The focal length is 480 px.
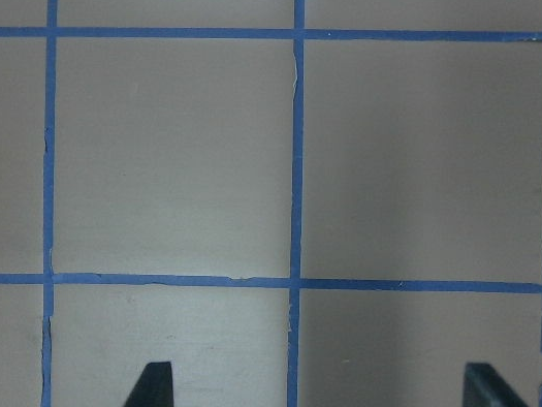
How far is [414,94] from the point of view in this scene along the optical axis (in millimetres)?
448

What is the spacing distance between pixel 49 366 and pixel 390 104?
0.414 meters

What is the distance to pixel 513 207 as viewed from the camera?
17.62 inches

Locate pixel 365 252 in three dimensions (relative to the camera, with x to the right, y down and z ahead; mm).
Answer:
(90, 47, 454)

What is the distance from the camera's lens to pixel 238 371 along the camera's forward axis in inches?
18.14

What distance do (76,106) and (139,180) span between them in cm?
9.3

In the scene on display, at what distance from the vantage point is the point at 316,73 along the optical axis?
0.451 meters

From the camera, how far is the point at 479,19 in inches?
17.46

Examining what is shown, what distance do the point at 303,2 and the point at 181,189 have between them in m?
0.212

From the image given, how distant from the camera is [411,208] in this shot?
451mm

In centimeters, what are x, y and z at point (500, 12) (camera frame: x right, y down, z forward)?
(21.5, -17.9, 44.3)

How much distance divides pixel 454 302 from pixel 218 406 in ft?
0.812

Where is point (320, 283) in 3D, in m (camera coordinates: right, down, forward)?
(0.047, 0.076, 0.456)

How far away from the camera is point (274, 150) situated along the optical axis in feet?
1.491

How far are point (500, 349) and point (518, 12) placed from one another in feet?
1.046

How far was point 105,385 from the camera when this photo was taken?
466 mm

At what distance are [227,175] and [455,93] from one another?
0.229 m

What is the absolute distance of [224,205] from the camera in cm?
45.7
